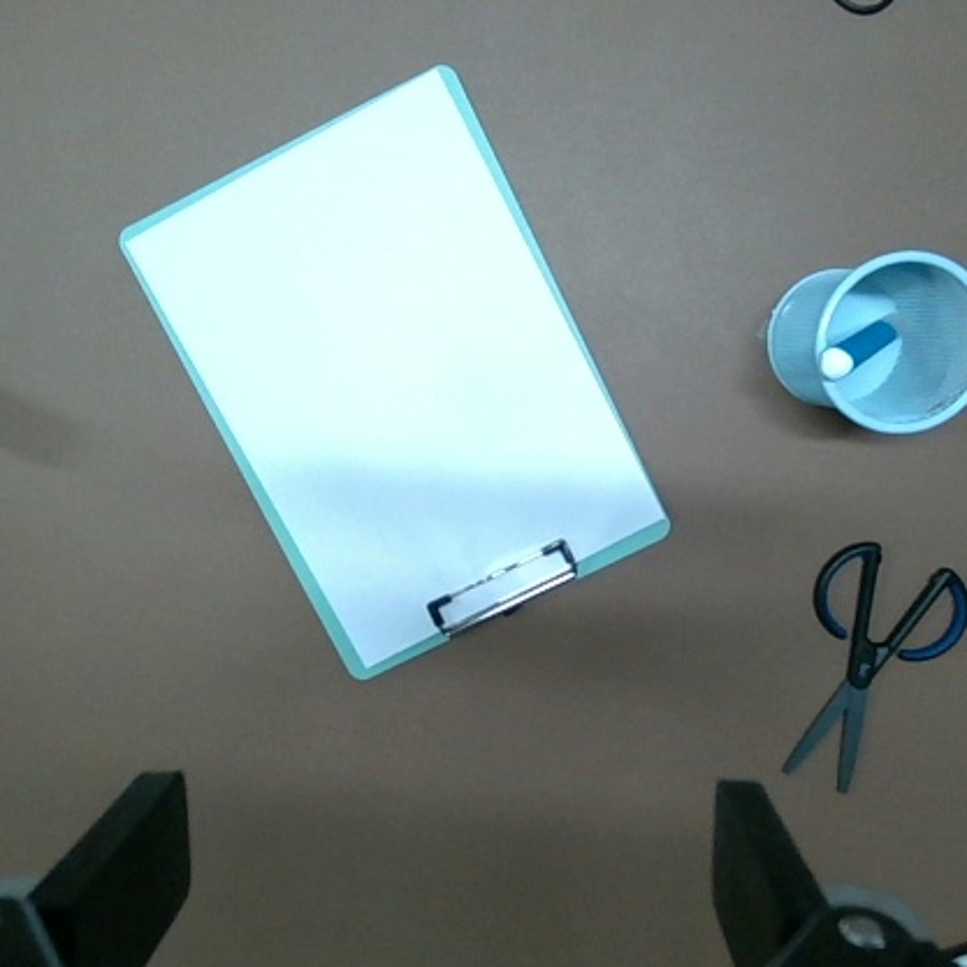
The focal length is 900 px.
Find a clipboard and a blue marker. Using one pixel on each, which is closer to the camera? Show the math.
Clipboard: pixel (360, 307), depth ≈ 53.6 cm
Blue marker: pixel (840, 360), depth ≈ 42.5 cm
Compare the depths: 42.5 < 53.6
Answer: blue marker
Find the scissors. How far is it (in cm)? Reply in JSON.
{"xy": [870, 655], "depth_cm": 56.0}
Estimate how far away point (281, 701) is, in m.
0.57
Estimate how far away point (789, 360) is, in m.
0.51
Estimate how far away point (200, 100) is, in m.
0.52
